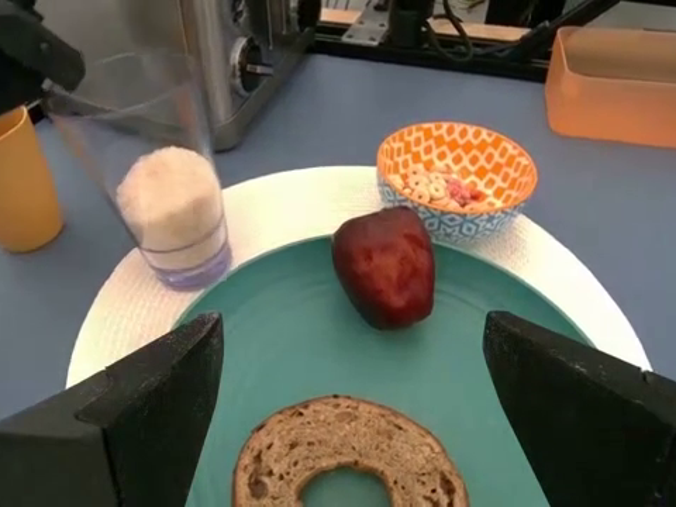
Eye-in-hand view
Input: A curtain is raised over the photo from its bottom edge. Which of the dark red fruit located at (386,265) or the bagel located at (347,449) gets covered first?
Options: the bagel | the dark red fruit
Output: the bagel
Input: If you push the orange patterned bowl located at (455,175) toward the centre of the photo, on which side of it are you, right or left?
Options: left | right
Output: right
